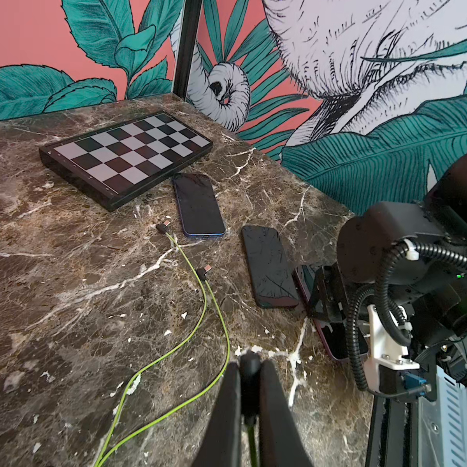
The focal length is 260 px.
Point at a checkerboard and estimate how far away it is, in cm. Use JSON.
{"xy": [115, 161], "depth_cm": 43.3}
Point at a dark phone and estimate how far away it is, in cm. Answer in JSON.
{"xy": [273, 286], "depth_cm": 40.3}
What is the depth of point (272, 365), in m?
0.09
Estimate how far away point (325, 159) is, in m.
0.69
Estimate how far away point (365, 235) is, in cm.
22.8
